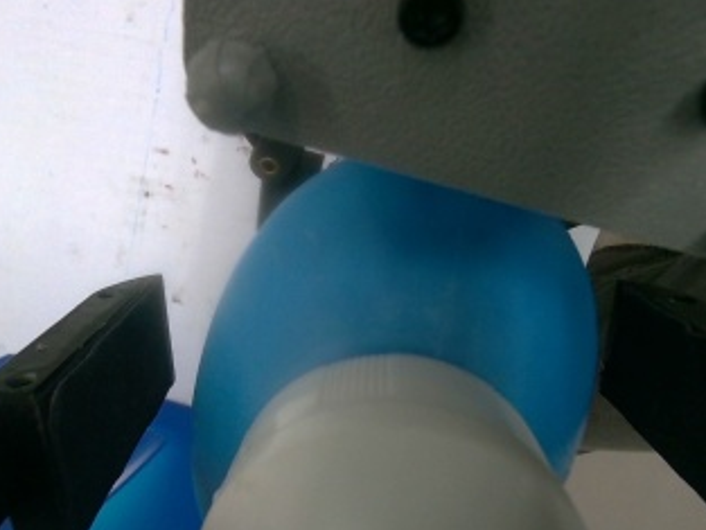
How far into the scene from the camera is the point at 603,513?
1.100 meters

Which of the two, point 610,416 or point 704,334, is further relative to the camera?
point 610,416

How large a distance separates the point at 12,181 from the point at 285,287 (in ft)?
1.156

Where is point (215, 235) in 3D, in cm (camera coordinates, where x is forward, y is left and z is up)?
(33.5, 9.5, 2.0)

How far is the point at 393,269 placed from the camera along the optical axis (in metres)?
0.080

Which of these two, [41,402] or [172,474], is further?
[172,474]

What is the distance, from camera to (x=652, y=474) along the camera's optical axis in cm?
108.0

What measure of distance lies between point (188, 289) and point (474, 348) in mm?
299

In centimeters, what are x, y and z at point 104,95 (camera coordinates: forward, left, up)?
(32.2, 16.8, 11.4)

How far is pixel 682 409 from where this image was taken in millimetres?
92

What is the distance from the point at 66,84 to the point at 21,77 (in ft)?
0.109

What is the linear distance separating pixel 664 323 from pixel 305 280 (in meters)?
0.070

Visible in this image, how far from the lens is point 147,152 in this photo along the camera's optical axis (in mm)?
327

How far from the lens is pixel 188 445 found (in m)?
0.317

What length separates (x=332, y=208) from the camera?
0.281ft

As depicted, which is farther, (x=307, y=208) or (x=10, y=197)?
(x=10, y=197)

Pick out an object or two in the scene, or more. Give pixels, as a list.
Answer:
- white cap (398, 443)

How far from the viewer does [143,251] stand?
342 mm
